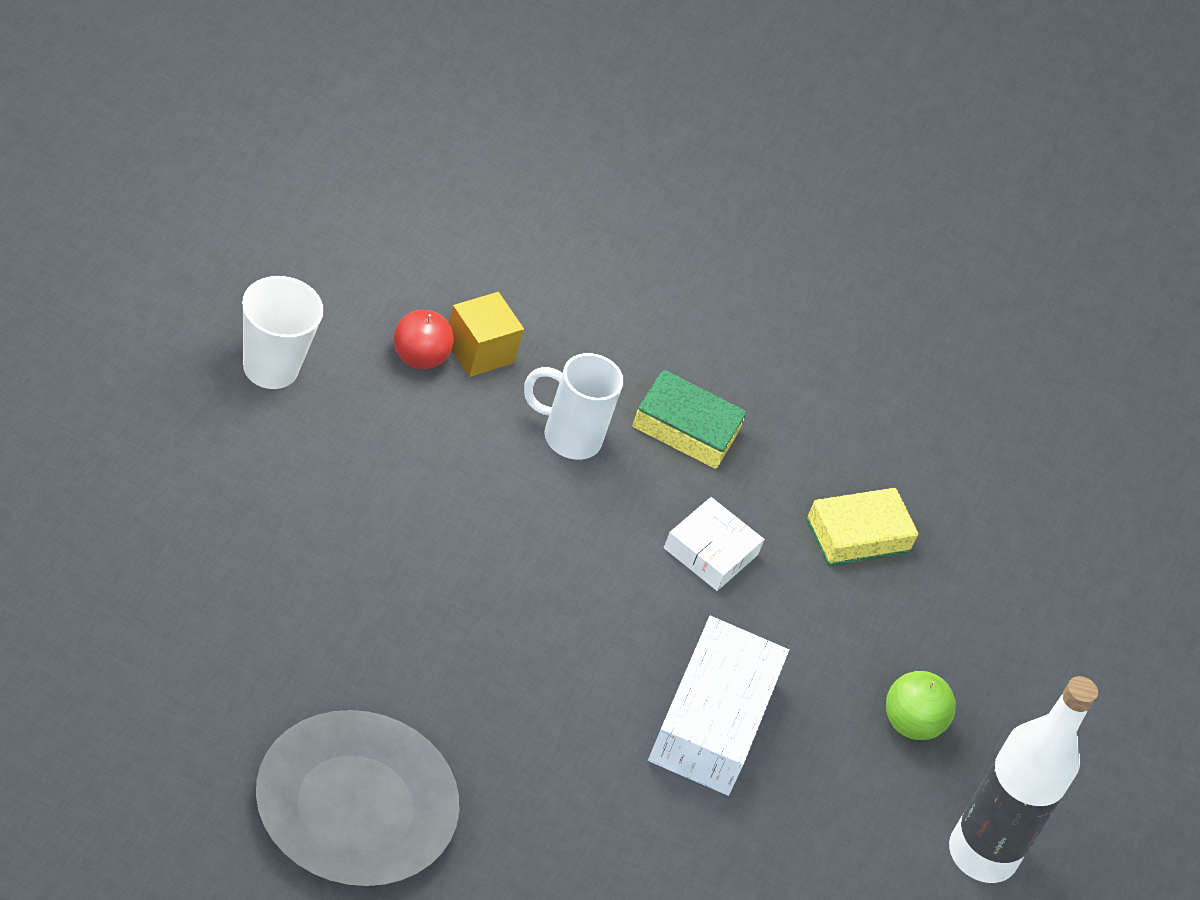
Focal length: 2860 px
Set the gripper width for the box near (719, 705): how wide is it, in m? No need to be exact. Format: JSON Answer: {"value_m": 0.1}
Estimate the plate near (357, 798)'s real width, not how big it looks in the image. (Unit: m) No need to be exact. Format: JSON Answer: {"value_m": 0.2}
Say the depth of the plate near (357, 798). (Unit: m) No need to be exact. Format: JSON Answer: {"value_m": 2.8}
